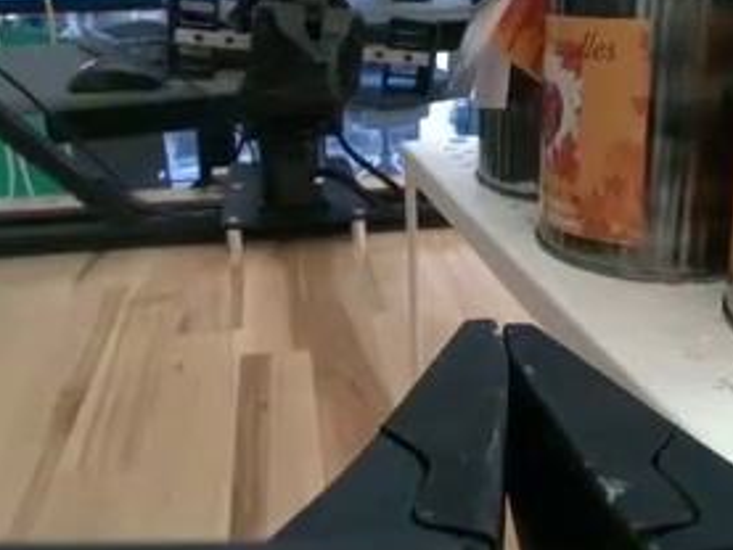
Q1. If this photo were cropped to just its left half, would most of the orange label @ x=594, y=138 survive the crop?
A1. no

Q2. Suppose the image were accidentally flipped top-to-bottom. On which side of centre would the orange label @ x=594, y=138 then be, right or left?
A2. right

